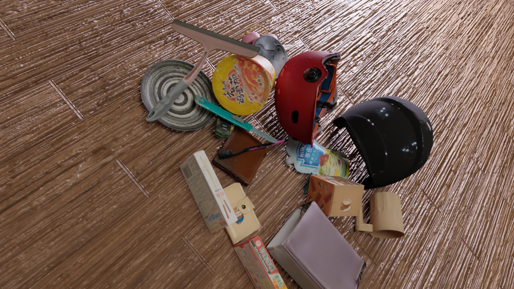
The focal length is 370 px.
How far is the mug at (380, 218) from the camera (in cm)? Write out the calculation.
Opposite edges: (355, 219), (402, 219)
Real size ≈ 12.5 cm
Apparent size = 402 - 355 = 47 px
Distance = focal length · real size / apparent size = 370 · 12.5 / 47 = 98.4 cm
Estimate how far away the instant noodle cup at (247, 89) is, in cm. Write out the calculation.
Opposite edges: (211, 84), (274, 84)
Real size ≈ 14.7 cm
Apparent size = 274 - 211 = 63 px
Distance = focal length · real size / apparent size = 370 · 14.7 / 63 = 86.3 cm
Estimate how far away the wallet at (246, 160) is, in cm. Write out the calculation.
Opposite edges: (255, 137), (229, 174)
Real size ≈ 10.4 cm
Apparent size = √((255 - 229)² + (174 - 137)²) = 45 px
Distance = focal length · real size / apparent size = 370 · 10.4 / 45 = 85.5 cm
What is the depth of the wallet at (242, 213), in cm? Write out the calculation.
Opposite edges: (225, 187), (248, 236)
Real size ≈ 11.7 cm
Apparent size = √((248 - 225)² + (236 - 187)²) = 54 px
Distance = focal length · real size / apparent size = 370 · 11.7 / 54 = 80.2 cm
